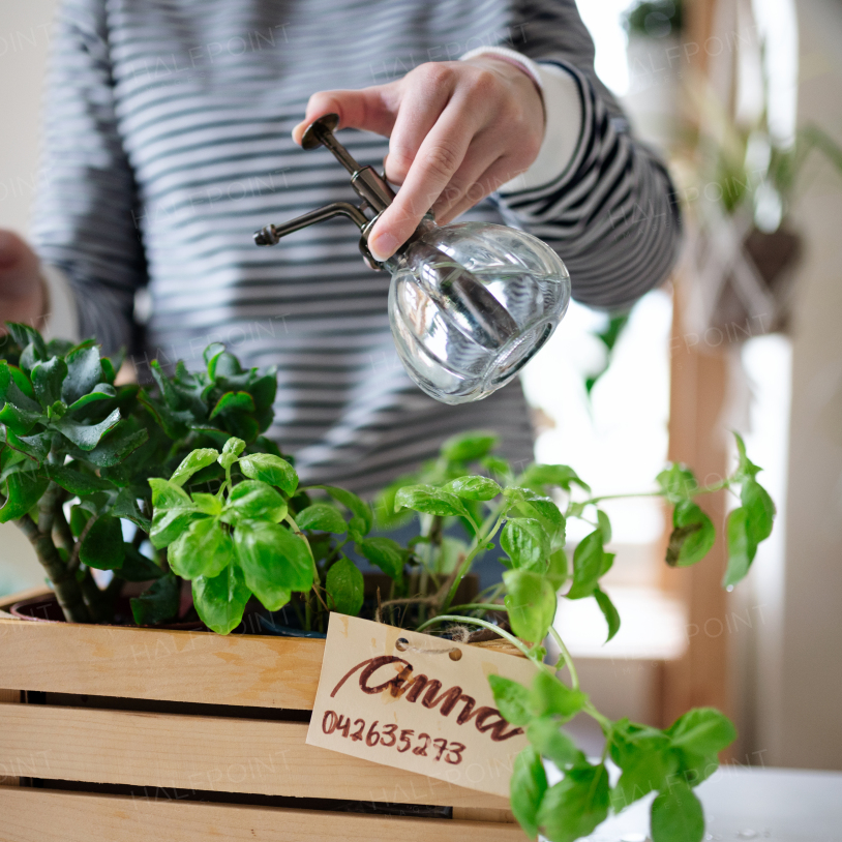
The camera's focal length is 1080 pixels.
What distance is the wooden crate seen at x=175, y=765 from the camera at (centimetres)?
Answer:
roughly 52.9cm
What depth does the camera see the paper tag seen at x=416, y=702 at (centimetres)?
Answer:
roughly 51.0cm
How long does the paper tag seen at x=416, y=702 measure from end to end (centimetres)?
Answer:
roughly 10.1cm
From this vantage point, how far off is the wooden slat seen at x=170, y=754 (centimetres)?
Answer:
roughly 52.9cm
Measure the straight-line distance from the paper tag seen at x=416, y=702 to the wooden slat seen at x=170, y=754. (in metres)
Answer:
roughly 0.125m
